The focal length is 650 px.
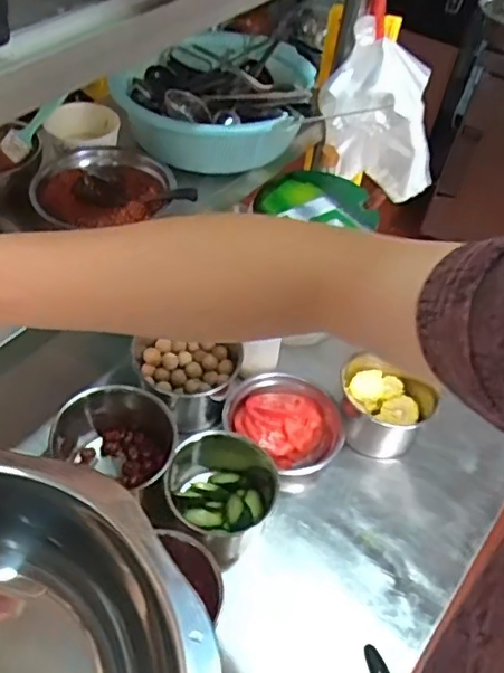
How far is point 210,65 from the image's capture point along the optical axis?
2.919ft

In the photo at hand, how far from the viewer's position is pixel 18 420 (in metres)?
0.986

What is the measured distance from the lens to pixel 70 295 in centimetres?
42.4

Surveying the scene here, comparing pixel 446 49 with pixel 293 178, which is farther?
pixel 446 49

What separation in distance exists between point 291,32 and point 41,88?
87.73 inches

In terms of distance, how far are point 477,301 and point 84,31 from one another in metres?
0.366

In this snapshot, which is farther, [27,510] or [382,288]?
[27,510]

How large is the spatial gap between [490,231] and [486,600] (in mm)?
1933

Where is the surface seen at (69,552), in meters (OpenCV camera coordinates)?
(-0.139, 0.165, 0.486)

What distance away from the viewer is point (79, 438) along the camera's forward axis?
0.914m

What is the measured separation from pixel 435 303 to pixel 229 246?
5.60 inches

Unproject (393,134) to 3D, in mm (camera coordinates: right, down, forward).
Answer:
(201, -290, 947)

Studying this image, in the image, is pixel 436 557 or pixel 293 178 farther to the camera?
pixel 293 178

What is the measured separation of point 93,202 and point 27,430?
0.429m

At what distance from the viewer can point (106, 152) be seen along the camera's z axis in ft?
2.499

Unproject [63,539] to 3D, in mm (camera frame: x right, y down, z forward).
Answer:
(-144, 155, 486)

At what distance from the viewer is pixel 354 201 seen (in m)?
0.970

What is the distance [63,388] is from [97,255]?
626mm

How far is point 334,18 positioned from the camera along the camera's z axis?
91.5 cm

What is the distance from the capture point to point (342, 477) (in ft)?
2.978

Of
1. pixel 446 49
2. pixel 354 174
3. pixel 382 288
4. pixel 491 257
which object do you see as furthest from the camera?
pixel 446 49

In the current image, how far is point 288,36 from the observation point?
2502 mm

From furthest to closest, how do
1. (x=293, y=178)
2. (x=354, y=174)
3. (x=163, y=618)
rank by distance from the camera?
(x=354, y=174) → (x=293, y=178) → (x=163, y=618)
